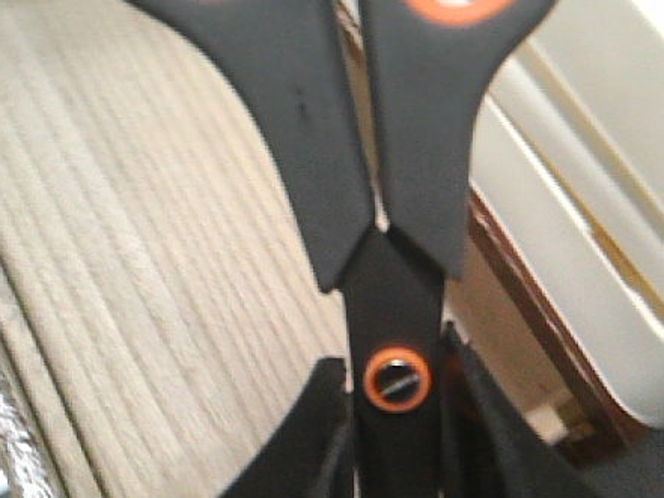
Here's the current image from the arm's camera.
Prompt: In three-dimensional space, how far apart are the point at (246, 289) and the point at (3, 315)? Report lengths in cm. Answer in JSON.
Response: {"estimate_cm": 9.0}

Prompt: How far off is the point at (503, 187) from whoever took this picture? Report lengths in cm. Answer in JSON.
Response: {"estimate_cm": 26.5}

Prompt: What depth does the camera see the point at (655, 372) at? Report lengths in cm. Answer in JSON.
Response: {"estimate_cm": 23.0}

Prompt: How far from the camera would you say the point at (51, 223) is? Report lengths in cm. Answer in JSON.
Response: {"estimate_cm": 30.8}

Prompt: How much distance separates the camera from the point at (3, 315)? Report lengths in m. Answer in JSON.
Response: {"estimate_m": 0.280}

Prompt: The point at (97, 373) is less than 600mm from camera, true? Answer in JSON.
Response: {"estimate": true}

